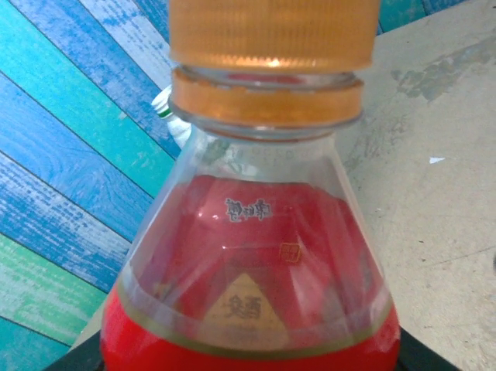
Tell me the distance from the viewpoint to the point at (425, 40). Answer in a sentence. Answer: The range from the camera to the point at (425, 40) is 0.459 metres.
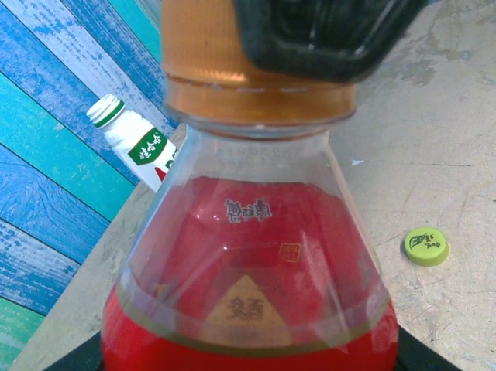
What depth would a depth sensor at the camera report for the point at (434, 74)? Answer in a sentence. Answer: The z-distance from the camera to the point at (434, 74) is 0.373 metres.
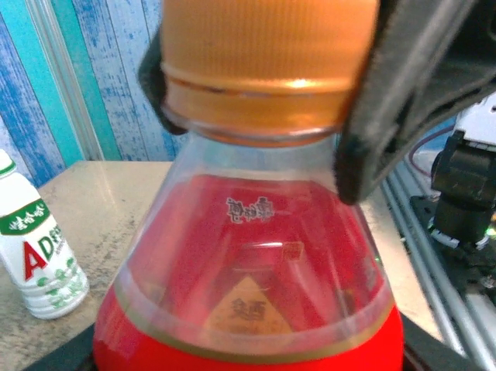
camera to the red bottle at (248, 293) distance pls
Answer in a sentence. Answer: Relative to the camera, the red bottle at (248, 293) sits at a depth of 0.048 metres.
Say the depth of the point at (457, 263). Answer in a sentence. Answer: From where the picture was taken, the point at (457, 263) is about 0.375 metres away.
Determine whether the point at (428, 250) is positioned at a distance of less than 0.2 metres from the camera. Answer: No
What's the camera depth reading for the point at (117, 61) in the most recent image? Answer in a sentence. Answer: The distance from the camera to the point at (117, 61) in the most recent image is 0.692 metres.
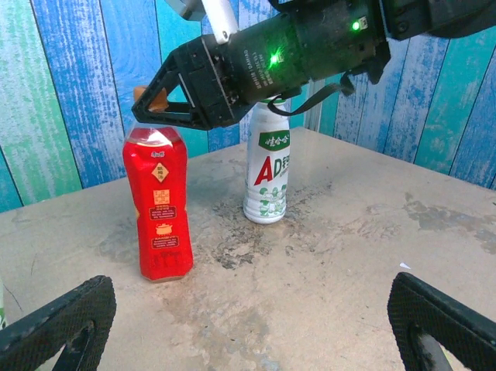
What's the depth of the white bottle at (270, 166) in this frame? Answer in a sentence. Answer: The camera is separated from the white bottle at (270, 166) by 0.414 metres.
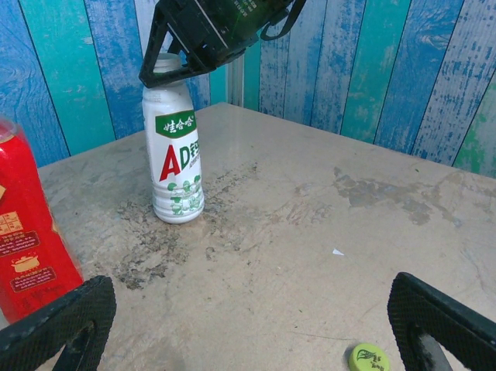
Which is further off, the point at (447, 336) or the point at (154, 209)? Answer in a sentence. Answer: Between the point at (447, 336) and the point at (154, 209), the one lying at greater depth is the point at (154, 209).
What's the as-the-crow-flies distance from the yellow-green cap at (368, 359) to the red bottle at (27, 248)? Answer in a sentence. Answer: A string stretched from the yellow-green cap at (368, 359) to the red bottle at (27, 248) would measure 0.281 metres.
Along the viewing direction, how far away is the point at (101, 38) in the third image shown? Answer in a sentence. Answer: The range from the camera to the point at (101, 38) in the third image shown is 0.671 metres.
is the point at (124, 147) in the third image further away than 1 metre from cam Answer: No
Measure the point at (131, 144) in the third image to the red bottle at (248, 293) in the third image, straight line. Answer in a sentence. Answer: The point at (131, 144) in the third image and the red bottle at (248, 293) in the third image are 0.821 metres apart.
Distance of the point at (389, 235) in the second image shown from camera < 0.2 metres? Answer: No
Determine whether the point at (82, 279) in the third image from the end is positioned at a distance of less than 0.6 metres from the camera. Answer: Yes
